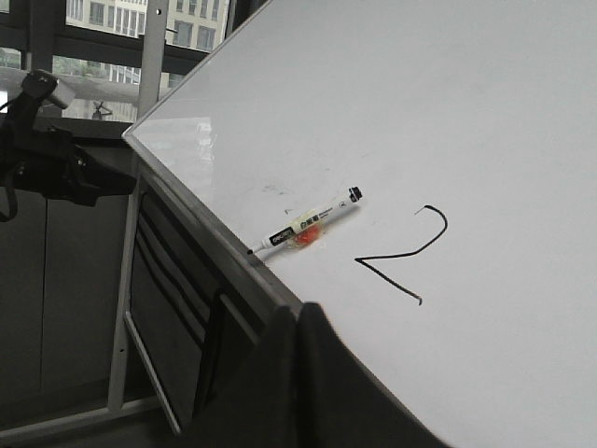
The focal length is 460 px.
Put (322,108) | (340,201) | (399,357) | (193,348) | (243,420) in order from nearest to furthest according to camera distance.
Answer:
(243,420)
(399,357)
(340,201)
(322,108)
(193,348)

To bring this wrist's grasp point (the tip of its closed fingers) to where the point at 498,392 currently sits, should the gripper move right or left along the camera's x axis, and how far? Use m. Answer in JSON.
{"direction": "right", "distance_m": 0.128}

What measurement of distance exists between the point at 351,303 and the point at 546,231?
16.7 centimetres

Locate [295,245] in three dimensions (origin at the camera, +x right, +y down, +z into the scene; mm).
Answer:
(-7, 34, 487)

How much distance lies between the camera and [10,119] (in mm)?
422

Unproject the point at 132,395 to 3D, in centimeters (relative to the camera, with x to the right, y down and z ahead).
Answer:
(-47.6, 50.8, 129.5)

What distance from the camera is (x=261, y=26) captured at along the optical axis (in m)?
0.91

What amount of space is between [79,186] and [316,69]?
1.299 feet

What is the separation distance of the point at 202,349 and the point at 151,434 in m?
0.75

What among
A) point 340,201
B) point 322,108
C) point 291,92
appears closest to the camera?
point 340,201

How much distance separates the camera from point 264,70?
0.78 m

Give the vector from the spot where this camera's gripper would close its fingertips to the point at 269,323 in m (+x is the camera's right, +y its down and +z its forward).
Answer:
(-0.008, -0.008, -0.016)

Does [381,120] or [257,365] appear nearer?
[257,365]

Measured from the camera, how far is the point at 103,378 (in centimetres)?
125.0

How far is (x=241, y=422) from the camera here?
0.07 metres

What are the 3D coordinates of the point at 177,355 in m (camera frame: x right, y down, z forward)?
(-0.220, 0.248, 0.811)

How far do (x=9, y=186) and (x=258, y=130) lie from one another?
1.103ft

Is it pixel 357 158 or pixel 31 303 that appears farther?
pixel 31 303

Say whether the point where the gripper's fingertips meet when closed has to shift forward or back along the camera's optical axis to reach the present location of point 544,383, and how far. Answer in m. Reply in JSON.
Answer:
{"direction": "forward", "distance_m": 0.176}

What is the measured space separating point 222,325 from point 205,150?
26.9 cm

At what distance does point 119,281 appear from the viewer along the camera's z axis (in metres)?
1.15

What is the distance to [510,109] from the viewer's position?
0.45m

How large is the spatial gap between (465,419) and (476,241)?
0.14 meters

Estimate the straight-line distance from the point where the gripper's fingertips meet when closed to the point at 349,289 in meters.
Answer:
0.30

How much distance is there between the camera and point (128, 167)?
105.7 cm

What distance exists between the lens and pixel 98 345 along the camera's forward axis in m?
1.20

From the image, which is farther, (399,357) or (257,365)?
(399,357)
